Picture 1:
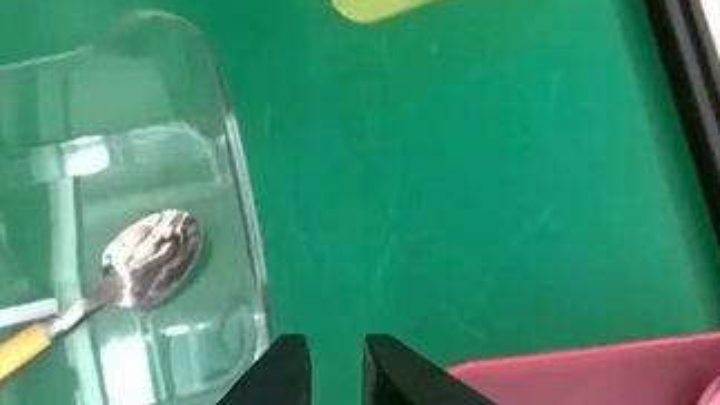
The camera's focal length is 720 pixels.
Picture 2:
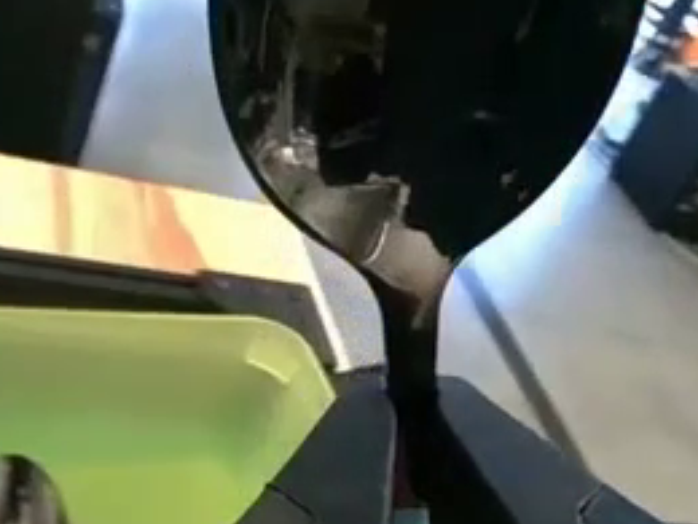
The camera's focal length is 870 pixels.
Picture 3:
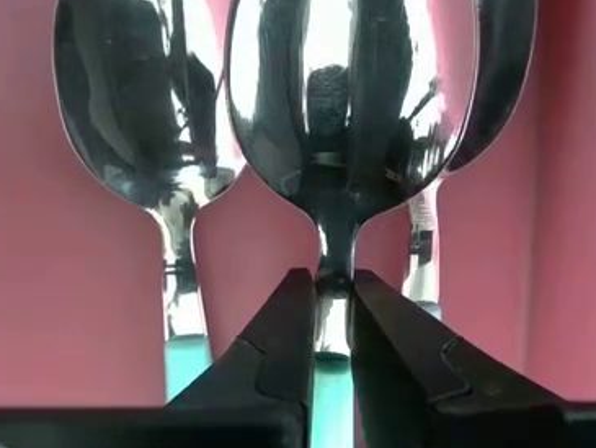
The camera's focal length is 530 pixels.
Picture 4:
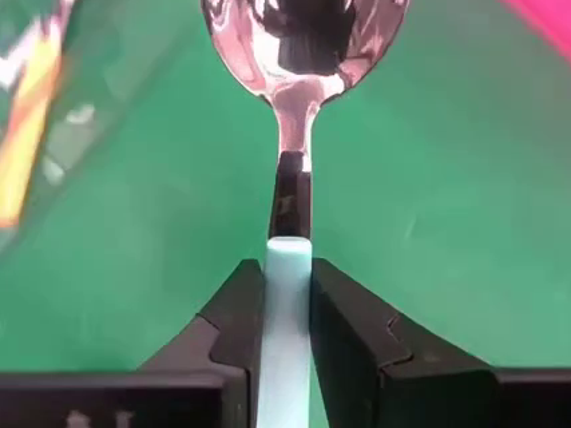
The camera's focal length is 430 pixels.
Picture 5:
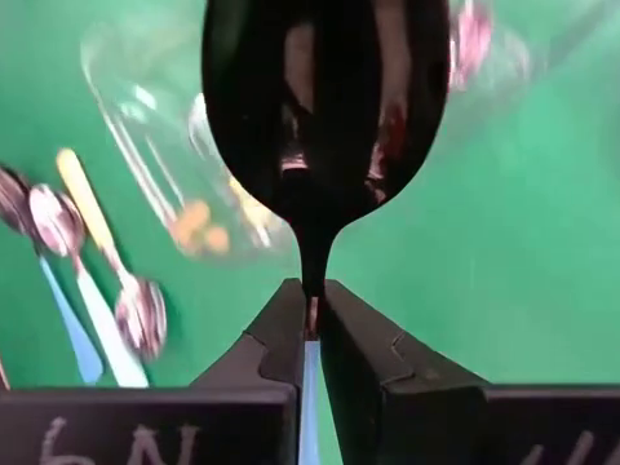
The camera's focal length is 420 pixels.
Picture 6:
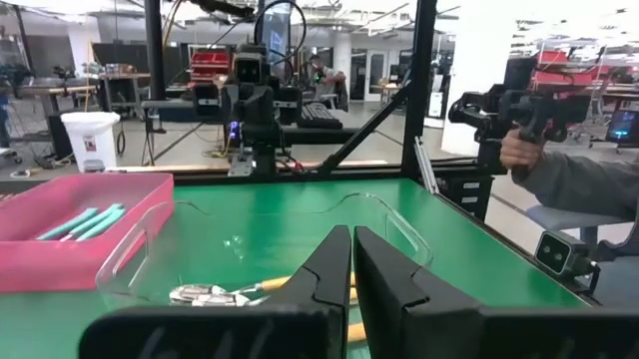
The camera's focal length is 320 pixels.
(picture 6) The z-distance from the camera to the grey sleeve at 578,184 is 53.8 centimetres.
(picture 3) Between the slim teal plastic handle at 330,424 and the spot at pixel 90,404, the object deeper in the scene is the spot at pixel 90,404.
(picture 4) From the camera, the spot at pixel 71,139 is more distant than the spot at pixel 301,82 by 13.2 centimetres.
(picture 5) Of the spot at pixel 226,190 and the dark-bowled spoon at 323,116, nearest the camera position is the dark-bowled spoon at 323,116.
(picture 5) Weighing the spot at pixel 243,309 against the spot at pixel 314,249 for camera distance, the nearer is the spot at pixel 314,249.
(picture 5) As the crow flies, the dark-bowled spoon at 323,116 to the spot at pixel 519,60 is 26.0 centimetres.
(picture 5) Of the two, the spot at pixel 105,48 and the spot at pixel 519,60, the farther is the spot at pixel 105,48.
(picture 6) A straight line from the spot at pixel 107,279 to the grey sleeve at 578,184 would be 70.7 centimetres long.
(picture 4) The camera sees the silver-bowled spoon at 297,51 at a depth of 8.7 centimetres.
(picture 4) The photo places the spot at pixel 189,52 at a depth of 22.7 centimetres.
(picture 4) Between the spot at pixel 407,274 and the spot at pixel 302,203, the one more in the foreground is the spot at pixel 302,203.
